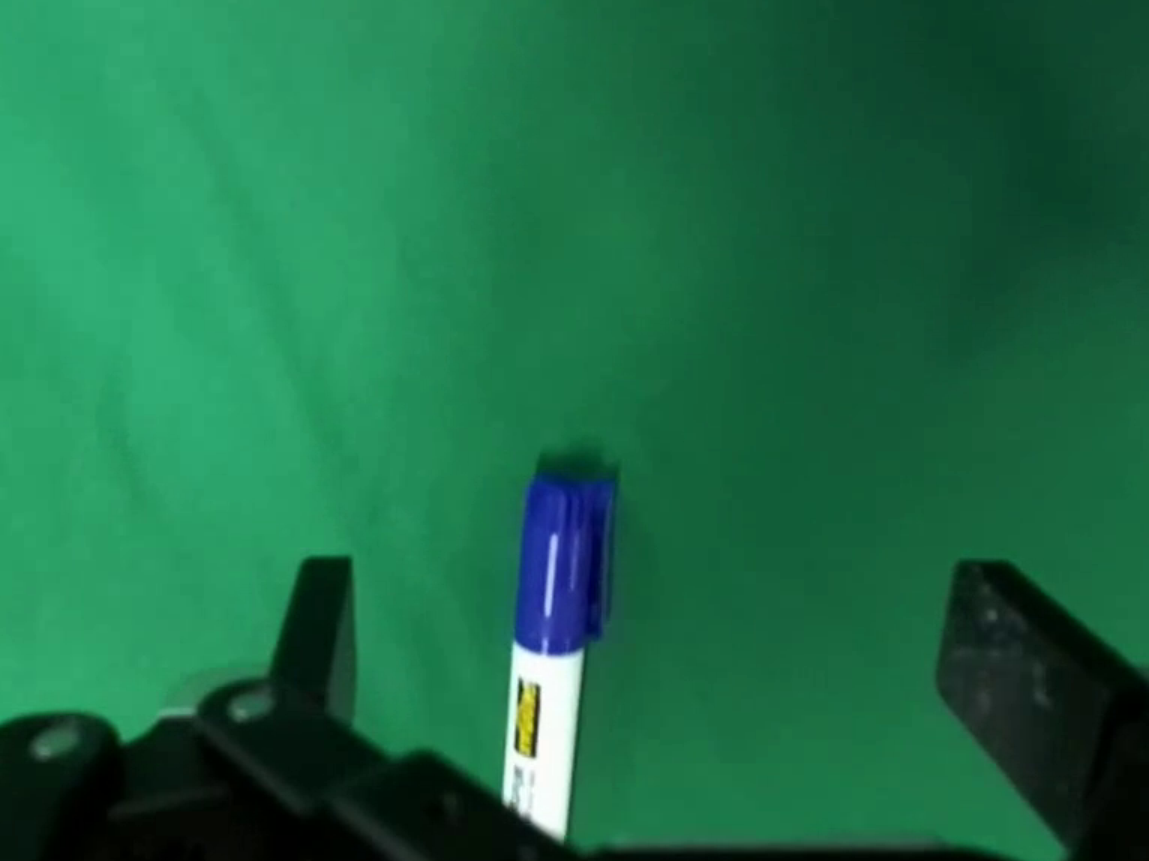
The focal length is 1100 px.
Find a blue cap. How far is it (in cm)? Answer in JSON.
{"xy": [567, 506], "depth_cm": 22.9}
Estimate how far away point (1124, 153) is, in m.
0.213
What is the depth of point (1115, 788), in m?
0.094
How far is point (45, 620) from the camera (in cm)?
26.3
